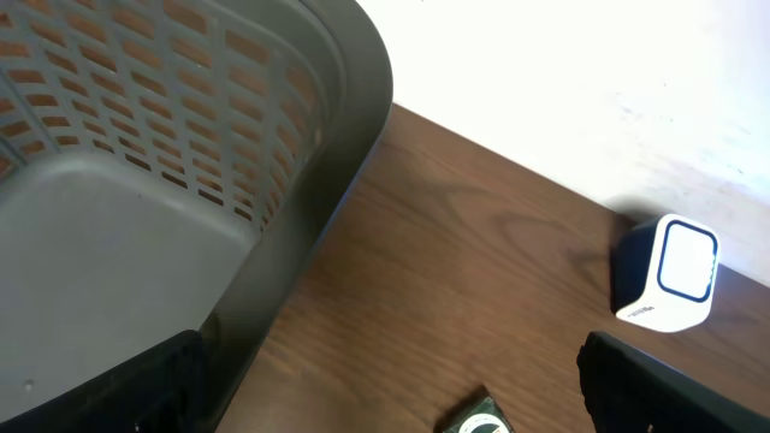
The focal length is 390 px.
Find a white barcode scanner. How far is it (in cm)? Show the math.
Pixel: (667, 251)
Edges: (654, 329), (672, 214)
Size in the image = √((672 − 654)² + (329 − 214)²) = 116 px
Real size ≈ 14.2 cm
Distance = focal length × real size / size in the image = 390 × 14.2 / 116 = 47.7 cm
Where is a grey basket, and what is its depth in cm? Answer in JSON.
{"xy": [194, 108], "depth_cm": 25.1}
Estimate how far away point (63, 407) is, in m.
0.06
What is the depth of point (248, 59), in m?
0.20
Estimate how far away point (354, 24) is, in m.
0.16
